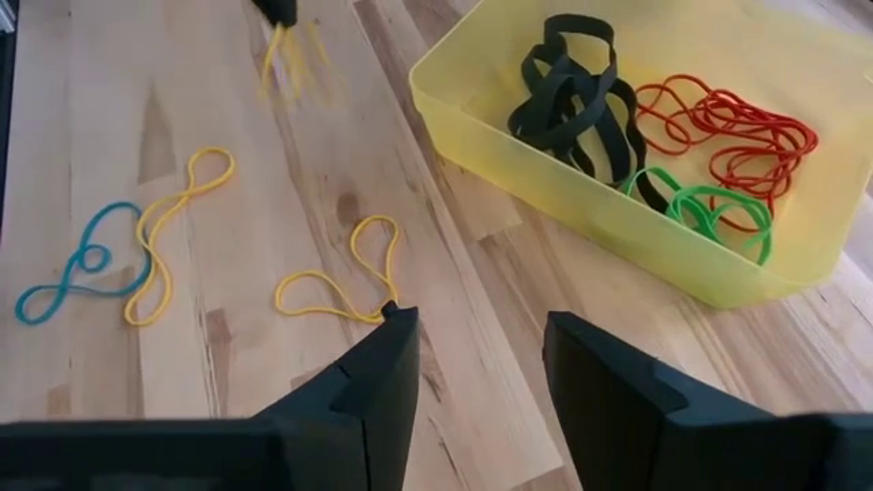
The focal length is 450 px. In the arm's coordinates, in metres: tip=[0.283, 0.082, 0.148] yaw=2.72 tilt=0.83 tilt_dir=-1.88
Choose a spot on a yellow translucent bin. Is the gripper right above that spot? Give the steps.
Yellow translucent bin: pixel (464, 120)
Spot straight below the gripper: (496, 405)
Offset right in the image ≈ -0.011 m
Offset up in the image ≈ 0.159 m
Image right, in the arm's axes = (cos(yaw), sin(yaw)) = (cos(2.72), sin(2.72)) = (-0.912, 0.409)
Image up, in the arm's axes = (-sin(yaw), cos(yaw)) = (-0.409, -0.912)
Move = offset right × image right + offset up × image up = -0.011 × (-0.912, 0.409) + 0.159 × (-0.409, -0.912) = (-0.055, -0.150) m
Target = tip + move = (0.283, 0.082) + (-0.055, -0.150) = (0.228, -0.068) m
Length of the move = √((-0.055)² + (-0.150)²) = 0.160 m
Lined up (within 0.02 m)? 0.160 ≥ 0.02, so no
